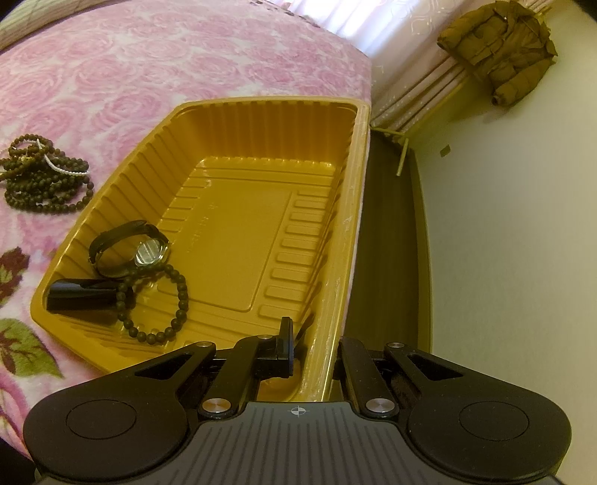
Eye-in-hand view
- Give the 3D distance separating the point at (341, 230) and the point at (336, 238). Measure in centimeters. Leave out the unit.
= 0.6
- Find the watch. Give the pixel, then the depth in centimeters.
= (147, 252), 20.9 cm
